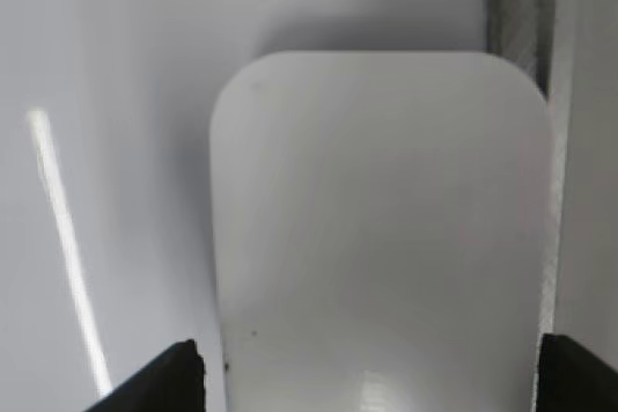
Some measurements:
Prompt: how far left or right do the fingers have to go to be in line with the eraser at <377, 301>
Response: 0.2 cm right

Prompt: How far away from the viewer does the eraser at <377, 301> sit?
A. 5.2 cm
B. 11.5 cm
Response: B

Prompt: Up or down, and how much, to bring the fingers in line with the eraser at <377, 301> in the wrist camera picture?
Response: 1.8 cm up

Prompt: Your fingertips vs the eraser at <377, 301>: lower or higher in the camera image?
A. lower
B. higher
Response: A

